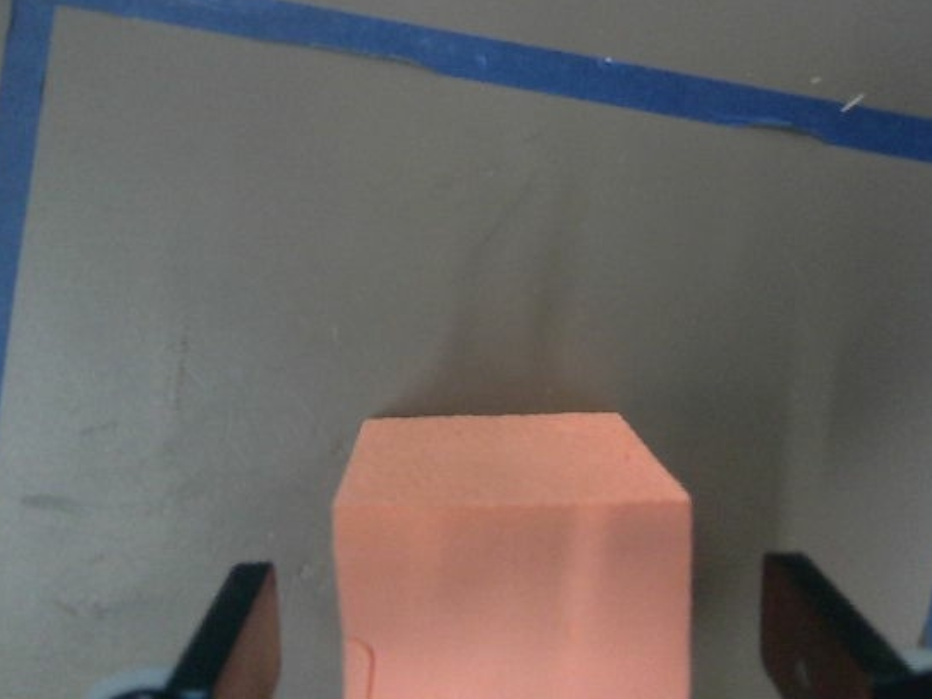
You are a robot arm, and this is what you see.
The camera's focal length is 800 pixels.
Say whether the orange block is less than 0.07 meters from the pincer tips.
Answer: Yes
